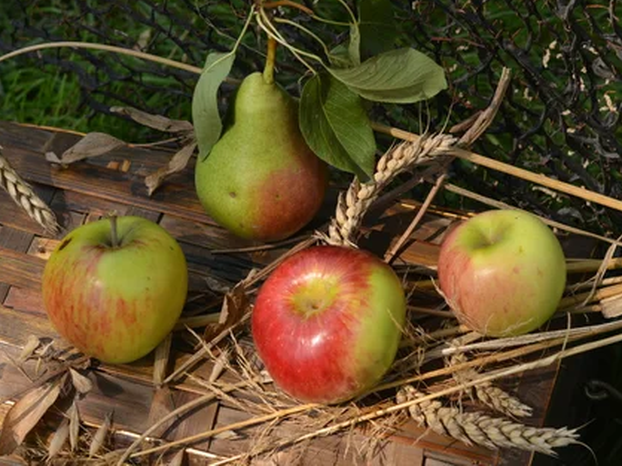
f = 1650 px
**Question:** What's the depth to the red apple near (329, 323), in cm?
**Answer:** The camera depth at the red apple near (329, 323) is 81.5 centimeters.

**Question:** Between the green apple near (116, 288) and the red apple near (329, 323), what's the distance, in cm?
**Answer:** As the crow flies, the green apple near (116, 288) to the red apple near (329, 323) is 11.4 centimeters.

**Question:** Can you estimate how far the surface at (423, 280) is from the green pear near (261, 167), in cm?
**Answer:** As the crow flies, the green pear near (261, 167) to the surface at (423, 280) is 10.8 centimeters.

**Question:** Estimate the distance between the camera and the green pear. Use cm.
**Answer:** The camera's distance to the green pear comes out to 88.5 centimeters.

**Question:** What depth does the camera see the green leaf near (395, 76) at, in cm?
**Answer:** The range from the camera to the green leaf near (395, 76) is 87.8 centimeters.

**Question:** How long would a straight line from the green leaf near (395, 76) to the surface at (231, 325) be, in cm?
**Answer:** The green leaf near (395, 76) and the surface at (231, 325) are 15.8 centimeters apart.

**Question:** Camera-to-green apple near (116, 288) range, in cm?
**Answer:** In this image, the depth of the green apple near (116, 288) is roughly 84.6 centimeters.

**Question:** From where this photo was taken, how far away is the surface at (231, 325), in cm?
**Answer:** The distance from the camera to the surface at (231, 325) is 87.9 centimeters.

